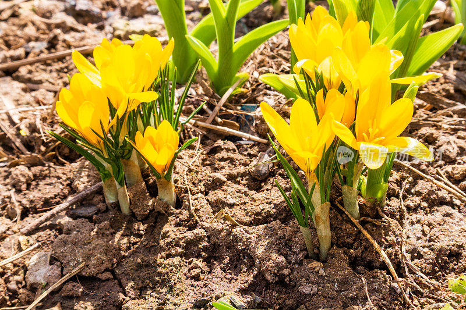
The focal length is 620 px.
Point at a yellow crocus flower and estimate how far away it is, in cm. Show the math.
Position in the image: (381, 125)
Endpoints: (368, 88), (390, 151)
Size in the image = √((390 - 368)² + (151 - 88)²) = 67 px
Real size ≈ 3.1 cm
Distance from the camera = focal length × real size / size in the image = 620 × 3.1 / 67 = 28.7 cm
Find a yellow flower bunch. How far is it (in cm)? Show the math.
Position in the image: (342, 114)
Endpoints: (323, 256), (349, 11)
Size in the image = √((349 - 323)² + (256 - 11)²) = 246 px
Real size ≈ 11.9 cm
Distance from the camera = focal length × real size / size in the image = 620 × 11.9 / 246 = 30.0 cm
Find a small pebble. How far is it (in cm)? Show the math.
Position in the image: (84, 211)
Endpoints: (69, 214), (98, 209)
Size in the image = √((98 - 69)² + (214 - 209)²) = 29 px
Real size ≈ 1.8 cm
Distance from the camera = focal length × real size / size in the image = 620 × 1.8 / 29 = 38.5 cm
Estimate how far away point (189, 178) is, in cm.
38.3
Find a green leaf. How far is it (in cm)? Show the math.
Position in the image: (292, 177)
Endpoints: (268, 136), (313, 211)
Size in the image = √((313 - 268)² + (211 - 136)²) = 87 px
Real size ≈ 4.4 cm
Distance from the camera = focal length × real size / size in the image = 620 × 4.4 / 87 = 31.4 cm
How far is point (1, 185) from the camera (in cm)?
40.4
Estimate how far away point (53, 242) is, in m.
0.36
